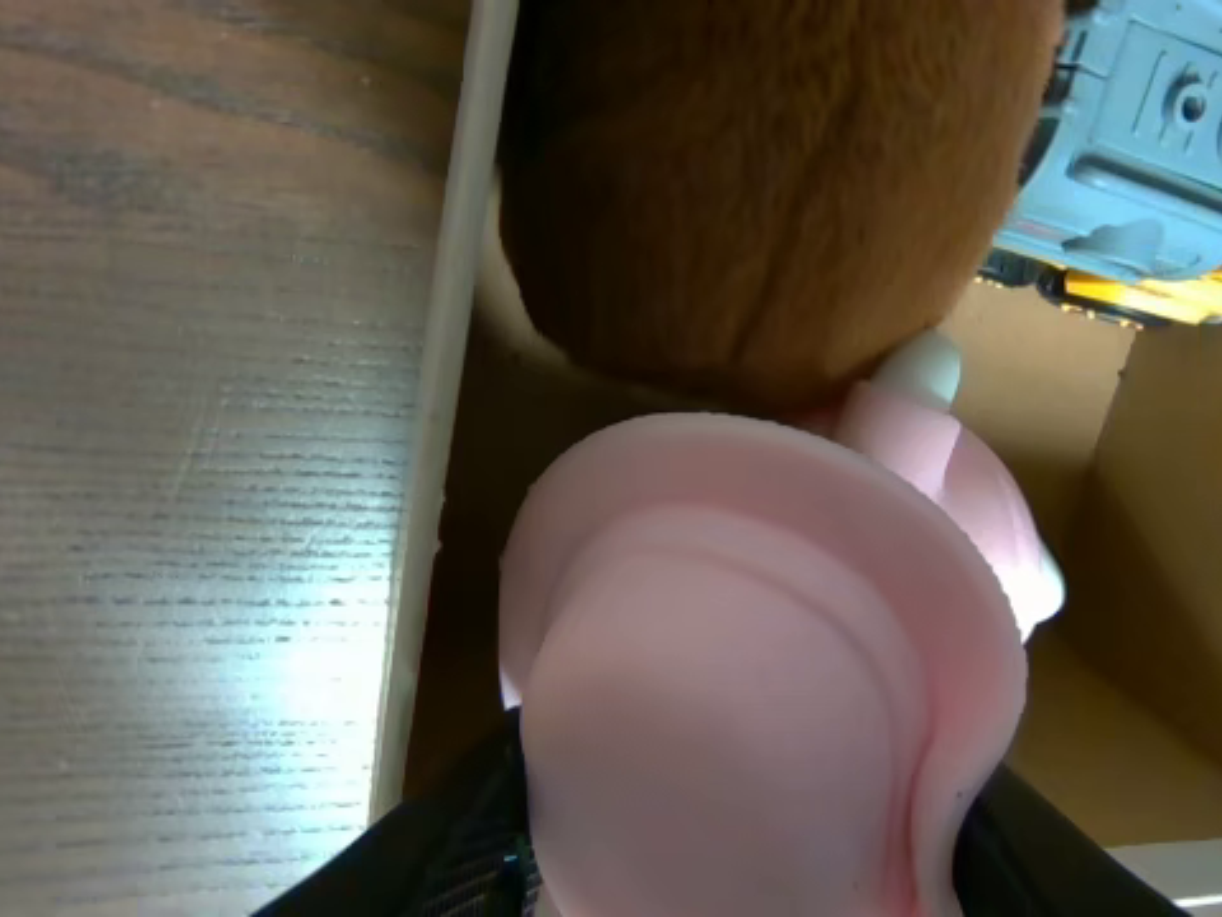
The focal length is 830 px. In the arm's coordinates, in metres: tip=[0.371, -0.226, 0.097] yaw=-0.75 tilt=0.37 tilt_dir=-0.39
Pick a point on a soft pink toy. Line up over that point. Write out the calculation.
Soft pink toy: at (762, 650)
Where the gripper would land: (703, 751)
Error right in the picture ≈ 0.001 m
Error up in the picture ≈ 0.020 m
Picture right, in the arm's axes = (cos(yaw), sin(yaw)) = (cos(-0.75), sin(-0.75)) = (0.732, -0.682)
Picture up, in the arm's axes = (-sin(yaw), cos(yaw)) = (0.682, 0.732)
Move = error right * picture right + error up * picture up = 0.001 * (0.732, -0.682) + 0.020 * (0.682, 0.732) = (0.014, 0.014) m
Goal = tip + move = (0.371, -0.226) + (0.014, 0.014) = (0.385, -0.212) m
Distance to move = sqrt(0.014^2 + 0.014^2) = 0.01980 m
Already lined up (within 0.02 m)? 0.01980 < 0.02, so yes
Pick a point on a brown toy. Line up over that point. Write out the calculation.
Brown toy: at (762, 151)
Where the gripper would land: (703, 751)
Error right in the picture ≈ 0.016 m
Error up in the picture ≈ 0.066 m
Picture right, in the arm's axes = (cos(yaw), sin(yaw)) = (cos(-0.75), sin(-0.75)) = (0.732, -0.682)
Picture up, in the arm's axes = (-sin(yaw), cos(yaw)) = (0.682, 0.732)
Move = error right * picture right + error up * picture up = 0.016 * (0.732, -0.682) + 0.066 * (0.682, 0.732) = (0.057, 0.037) m
Goal = tip + move = (0.371, -0.226) + (0.057, 0.037) = (0.428, -0.189) m
Distance to move = sqrt(0.057^2 + 0.037^2) = 0.068 m
Already lined up (within 0.02 m)? 0.068 >= 0.02, so no
